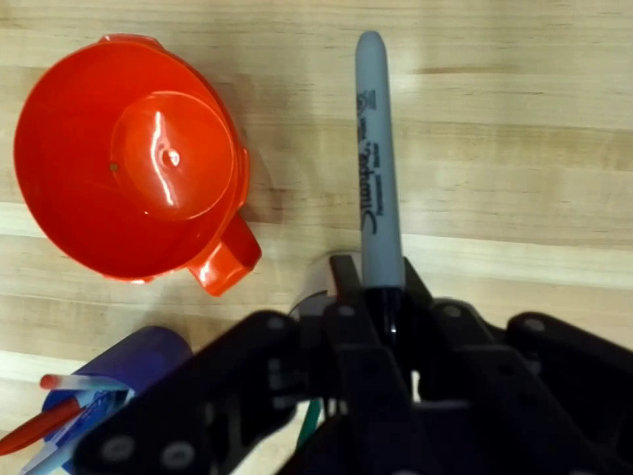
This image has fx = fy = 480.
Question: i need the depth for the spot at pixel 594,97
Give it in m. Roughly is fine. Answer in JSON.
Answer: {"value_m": 0.32}

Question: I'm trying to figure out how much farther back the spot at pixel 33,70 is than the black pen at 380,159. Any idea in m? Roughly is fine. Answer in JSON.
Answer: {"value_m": 0.18}

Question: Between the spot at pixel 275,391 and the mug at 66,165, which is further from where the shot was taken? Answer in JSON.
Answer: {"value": "mug at 66,165"}

